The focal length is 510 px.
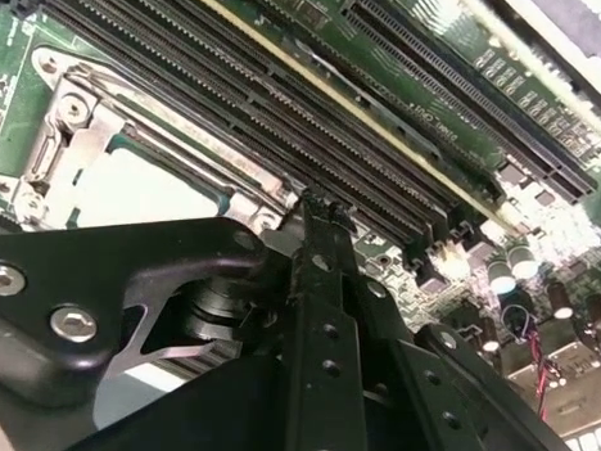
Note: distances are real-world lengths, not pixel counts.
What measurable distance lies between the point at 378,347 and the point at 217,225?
42 mm

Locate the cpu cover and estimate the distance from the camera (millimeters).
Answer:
(67,140), 160 millimeters

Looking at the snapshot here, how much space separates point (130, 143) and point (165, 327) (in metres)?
0.075

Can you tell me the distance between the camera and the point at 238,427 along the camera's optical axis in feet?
0.230

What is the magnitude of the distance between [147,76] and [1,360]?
0.103 metres

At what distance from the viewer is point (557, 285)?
183 millimetres

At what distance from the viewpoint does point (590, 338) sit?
0.605ft

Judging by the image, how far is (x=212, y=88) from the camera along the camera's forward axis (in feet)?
0.484

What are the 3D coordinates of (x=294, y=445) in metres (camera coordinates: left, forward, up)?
(0.001, 0.063, -0.028)

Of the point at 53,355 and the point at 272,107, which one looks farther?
the point at 272,107

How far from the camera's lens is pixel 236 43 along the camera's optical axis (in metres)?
0.138

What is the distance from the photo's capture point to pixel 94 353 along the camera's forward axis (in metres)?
0.066

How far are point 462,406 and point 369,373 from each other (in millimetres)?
21

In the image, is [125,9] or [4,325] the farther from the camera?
[125,9]

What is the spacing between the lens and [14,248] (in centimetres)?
7.4

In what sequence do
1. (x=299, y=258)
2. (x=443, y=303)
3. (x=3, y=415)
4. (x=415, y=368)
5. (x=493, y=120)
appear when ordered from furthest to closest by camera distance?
(x=443, y=303) > (x=493, y=120) > (x=299, y=258) > (x=415, y=368) > (x=3, y=415)

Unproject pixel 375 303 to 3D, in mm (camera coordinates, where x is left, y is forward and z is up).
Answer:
(-17, 117, -18)

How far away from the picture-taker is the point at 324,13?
13.4 cm
